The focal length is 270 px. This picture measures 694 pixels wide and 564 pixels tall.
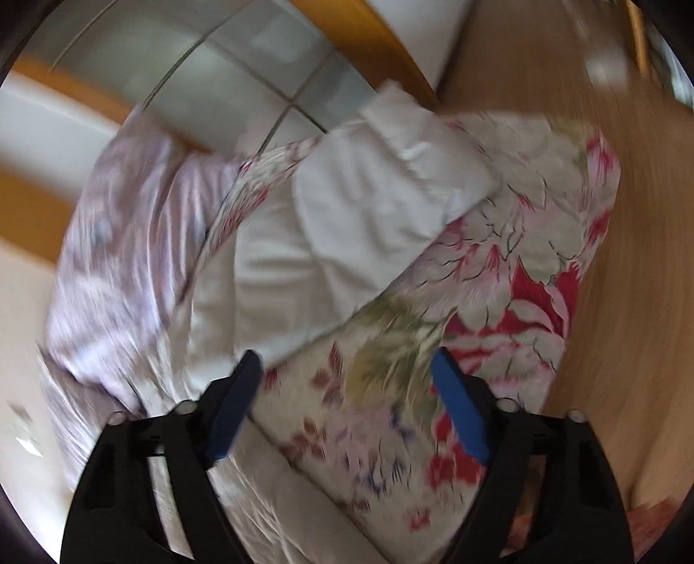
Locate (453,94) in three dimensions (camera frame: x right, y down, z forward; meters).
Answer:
(0.559, -0.982, 1.063)

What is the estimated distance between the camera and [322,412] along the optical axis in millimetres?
168

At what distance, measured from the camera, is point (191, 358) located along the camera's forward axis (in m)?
0.235

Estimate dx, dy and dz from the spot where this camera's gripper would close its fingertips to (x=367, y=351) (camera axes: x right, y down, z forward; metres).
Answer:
(0.012, 0.006, 0.034)

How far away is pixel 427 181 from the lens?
0.479 ft

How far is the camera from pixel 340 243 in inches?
7.18

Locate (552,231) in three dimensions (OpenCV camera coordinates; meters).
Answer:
(0.111, -0.028, 0.111)

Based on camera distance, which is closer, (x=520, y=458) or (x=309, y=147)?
(x=520, y=458)

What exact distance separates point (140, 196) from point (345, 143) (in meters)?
0.419

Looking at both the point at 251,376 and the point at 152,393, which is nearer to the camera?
the point at 251,376

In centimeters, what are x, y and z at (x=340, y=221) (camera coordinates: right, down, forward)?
(-0.4, -4.2, 18.4)

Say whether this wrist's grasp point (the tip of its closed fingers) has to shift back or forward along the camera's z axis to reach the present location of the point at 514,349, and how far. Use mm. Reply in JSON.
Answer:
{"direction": "back", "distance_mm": 20}

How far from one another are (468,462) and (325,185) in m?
0.204

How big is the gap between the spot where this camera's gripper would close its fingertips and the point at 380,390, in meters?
0.038

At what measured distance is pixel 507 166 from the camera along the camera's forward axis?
0.136 metres

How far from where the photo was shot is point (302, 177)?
0.214 meters

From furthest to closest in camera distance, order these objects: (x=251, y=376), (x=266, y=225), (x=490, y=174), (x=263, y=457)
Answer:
(x=266, y=225) → (x=263, y=457) → (x=490, y=174) → (x=251, y=376)

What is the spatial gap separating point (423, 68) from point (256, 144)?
36.15 inches

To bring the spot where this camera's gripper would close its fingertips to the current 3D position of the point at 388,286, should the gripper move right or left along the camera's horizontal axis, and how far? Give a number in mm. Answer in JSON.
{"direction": "right", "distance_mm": 26}

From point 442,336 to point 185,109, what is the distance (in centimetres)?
102.6

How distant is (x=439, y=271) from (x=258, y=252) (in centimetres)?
16.2

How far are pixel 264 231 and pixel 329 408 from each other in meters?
0.169

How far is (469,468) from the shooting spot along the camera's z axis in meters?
0.100

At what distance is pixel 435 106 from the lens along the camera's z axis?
1106mm

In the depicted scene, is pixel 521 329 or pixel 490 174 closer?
pixel 521 329

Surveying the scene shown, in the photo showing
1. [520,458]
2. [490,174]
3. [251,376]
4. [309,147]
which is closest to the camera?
[520,458]

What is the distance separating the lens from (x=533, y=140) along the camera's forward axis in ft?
0.414
